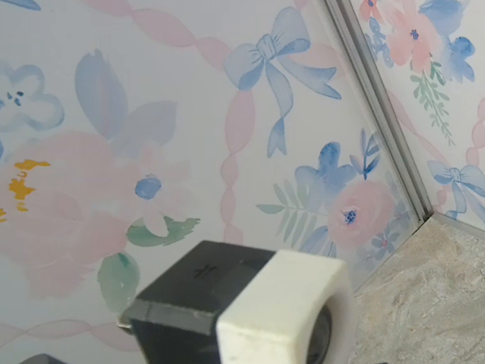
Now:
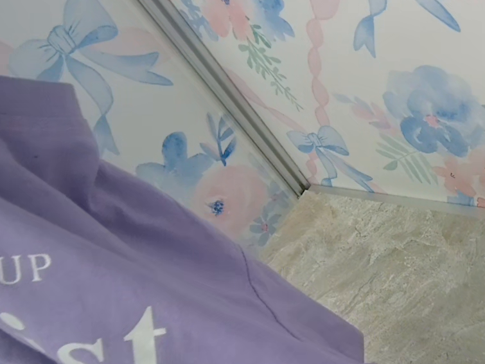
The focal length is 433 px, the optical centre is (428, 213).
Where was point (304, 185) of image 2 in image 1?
[428, 211]
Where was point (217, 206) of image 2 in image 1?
[350, 216]
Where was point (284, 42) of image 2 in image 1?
[461, 83]
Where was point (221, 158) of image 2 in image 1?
[363, 172]
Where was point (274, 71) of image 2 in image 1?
[439, 106]
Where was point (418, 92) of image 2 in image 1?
out of view
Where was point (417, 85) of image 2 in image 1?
out of view
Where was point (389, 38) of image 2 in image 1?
out of view
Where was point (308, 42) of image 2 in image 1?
out of view
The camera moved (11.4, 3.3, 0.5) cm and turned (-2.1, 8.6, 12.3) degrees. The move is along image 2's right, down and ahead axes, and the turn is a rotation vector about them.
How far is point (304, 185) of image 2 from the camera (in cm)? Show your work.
In image 1: (428, 211)
Lens distortion: small
Corrected for the turn = (428, 211) rotated by (2.1, -8.6, -12.3) degrees = (361, 202)
Disparity in x = 361 - 304 = 57 px
Pixels from centre = 361 - 428 = -67 px
Depth = (focal length * move right - pixels from centre * move ahead) / disparity = (433 * 11.4 - (-67) * 0.5) / 57 = (4936.2 - (-33.5)) / 57 = 4969.7 / 57 = 87.2 cm
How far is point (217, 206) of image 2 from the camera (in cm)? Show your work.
In image 1: (350, 216)
Lens distortion: small
Corrected for the turn = (350, 216) rotated by (2.1, -8.6, -12.3) degrees = (282, 224)
Disparity in x = 282 - 217 = 65 px
Pixels from centre = 282 - 428 = -146 px
Depth = (focal length * move right - pixels from centre * move ahead) / disparity = (433 * 11.4 - (-146) * 0.5) / 65 = (4936.2 - (-73)) / 65 = 5009.2 / 65 = 77.1 cm
